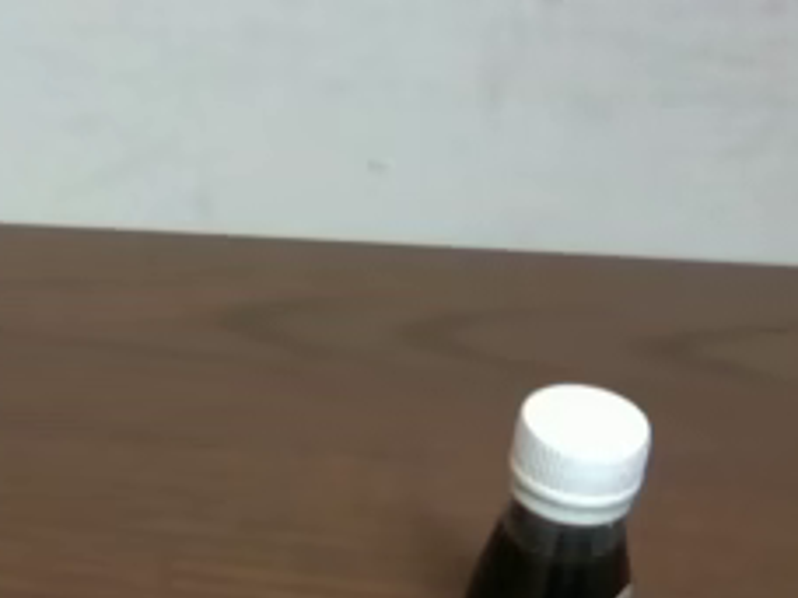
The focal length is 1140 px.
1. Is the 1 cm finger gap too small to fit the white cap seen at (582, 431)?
yes
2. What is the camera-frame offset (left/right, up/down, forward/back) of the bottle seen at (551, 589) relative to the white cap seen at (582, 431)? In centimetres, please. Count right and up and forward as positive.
-0.4, -3.7, 1.2
